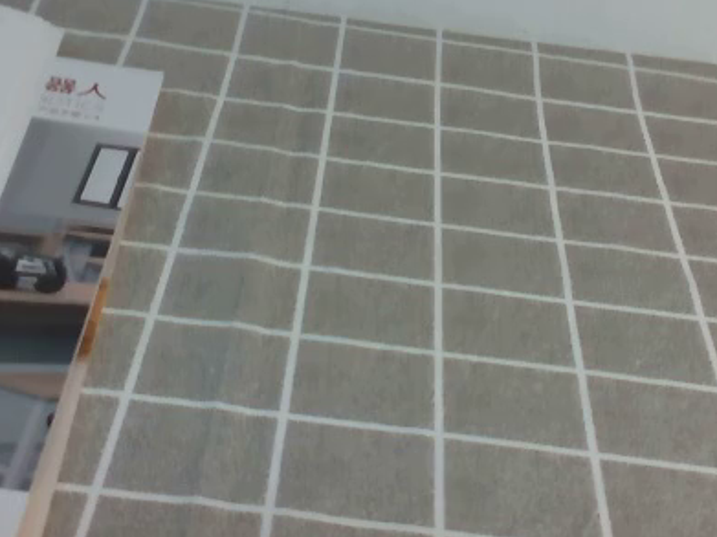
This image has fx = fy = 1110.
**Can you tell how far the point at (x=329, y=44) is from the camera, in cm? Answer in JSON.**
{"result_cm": 54}

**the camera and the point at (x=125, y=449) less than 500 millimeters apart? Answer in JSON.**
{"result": true}

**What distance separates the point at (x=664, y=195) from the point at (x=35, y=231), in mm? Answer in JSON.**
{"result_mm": 259}

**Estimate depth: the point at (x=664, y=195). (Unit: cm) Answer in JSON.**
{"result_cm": 48}

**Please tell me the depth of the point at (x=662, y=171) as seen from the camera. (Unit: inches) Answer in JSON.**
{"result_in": 19}

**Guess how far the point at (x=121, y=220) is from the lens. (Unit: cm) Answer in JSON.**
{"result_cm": 40}

